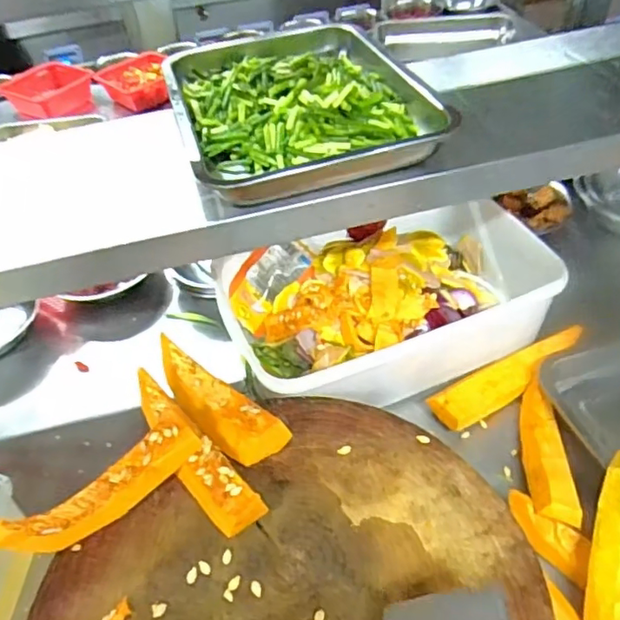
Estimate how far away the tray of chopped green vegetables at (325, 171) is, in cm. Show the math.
Edges: (187, 158), (437, 97)
True span: about 29.3 cm
Apparent span = sqrt((437 - 187)^2 + (158 - 97)^2) = 257 px
Focal length: about 580 px
Depth = focal length * true span / apparent span = 580 * 29.3 / 257 = 66.1 cm
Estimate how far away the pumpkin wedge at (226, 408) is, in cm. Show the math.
Edges: (160, 346), (290, 441)
True span: about 15.6 cm
Apparent span = sqrt((290 - 160)^2 + (441 - 346)^2) = 161 px
Depth = focal length * true span / apparent span = 580 * 15.6 / 161 = 56.2 cm
